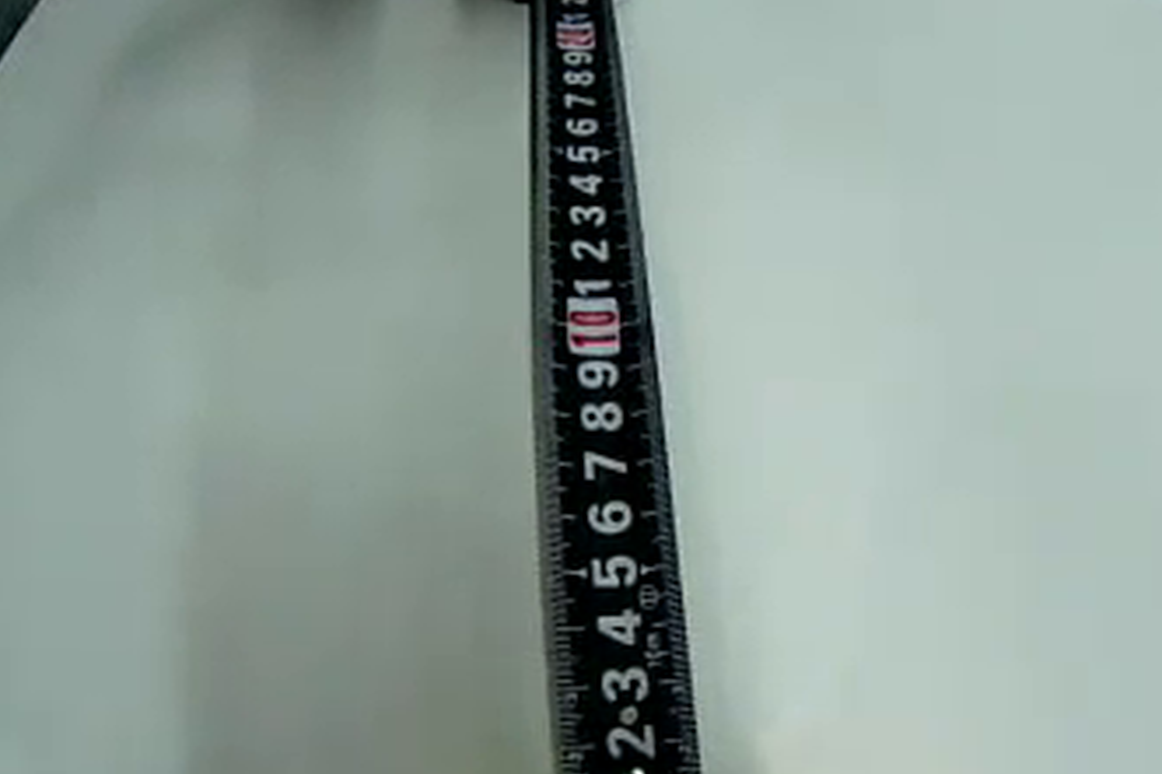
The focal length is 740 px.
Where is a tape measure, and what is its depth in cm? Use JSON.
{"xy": [628, 768], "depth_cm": 11.6}
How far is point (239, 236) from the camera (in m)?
0.173
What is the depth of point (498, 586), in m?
0.141
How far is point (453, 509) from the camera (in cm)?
14.7
